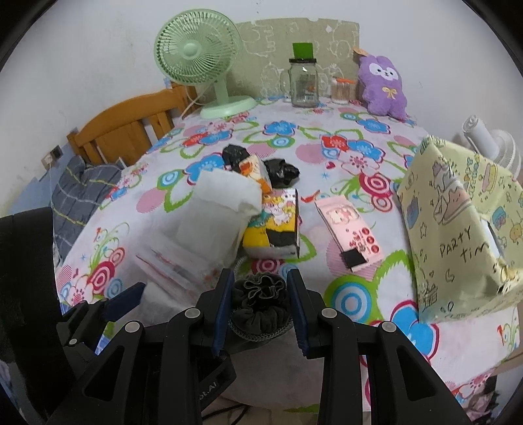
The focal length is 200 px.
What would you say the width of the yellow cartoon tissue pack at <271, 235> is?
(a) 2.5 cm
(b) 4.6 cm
(b) 4.6 cm
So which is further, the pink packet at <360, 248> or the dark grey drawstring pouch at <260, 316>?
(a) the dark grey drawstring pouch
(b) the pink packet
(b) the pink packet
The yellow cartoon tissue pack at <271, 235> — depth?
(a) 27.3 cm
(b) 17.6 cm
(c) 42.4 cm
(b) 17.6 cm
